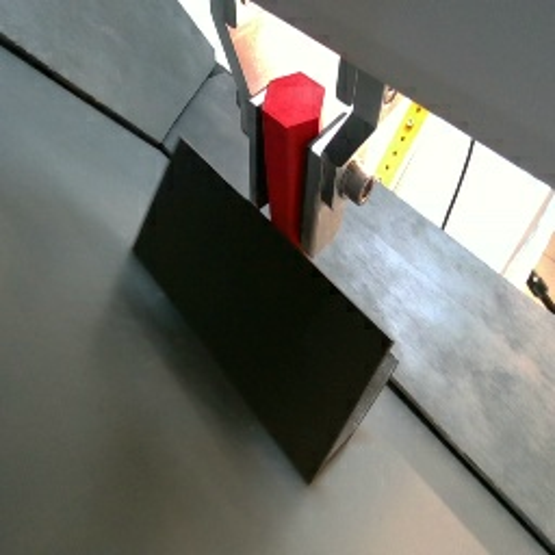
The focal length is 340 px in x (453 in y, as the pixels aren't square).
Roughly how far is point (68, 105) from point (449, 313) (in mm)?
420

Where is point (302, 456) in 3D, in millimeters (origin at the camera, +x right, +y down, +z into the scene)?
(11, 47, 121)

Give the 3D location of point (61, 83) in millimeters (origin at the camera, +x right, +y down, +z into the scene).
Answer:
(-225, -159, 361)

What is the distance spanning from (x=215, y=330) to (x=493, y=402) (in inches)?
11.99

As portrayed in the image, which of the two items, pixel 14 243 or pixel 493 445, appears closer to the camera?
pixel 14 243

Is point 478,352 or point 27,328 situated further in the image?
point 478,352

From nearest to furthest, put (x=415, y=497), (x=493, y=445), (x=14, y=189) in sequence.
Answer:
(x=14, y=189) → (x=415, y=497) → (x=493, y=445)

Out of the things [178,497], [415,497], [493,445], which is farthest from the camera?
[493,445]

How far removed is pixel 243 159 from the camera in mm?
485

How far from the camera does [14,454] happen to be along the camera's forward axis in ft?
0.205

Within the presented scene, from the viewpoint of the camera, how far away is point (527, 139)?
0.056 metres

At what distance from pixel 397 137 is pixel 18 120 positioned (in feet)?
1.596

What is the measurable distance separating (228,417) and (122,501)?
50 mm

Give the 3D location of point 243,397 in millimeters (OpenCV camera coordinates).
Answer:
(-11, 35, 134)

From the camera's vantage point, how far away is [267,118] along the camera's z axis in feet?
0.379

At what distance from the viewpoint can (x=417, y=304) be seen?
14.75 inches

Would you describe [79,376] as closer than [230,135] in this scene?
Yes

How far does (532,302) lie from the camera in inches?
15.41

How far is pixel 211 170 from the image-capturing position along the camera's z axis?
0.494 ft

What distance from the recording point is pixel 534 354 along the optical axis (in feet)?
1.158

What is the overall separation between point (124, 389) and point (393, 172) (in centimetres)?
51.3

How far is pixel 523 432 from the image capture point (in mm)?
308

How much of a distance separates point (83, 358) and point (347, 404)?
0.083 metres
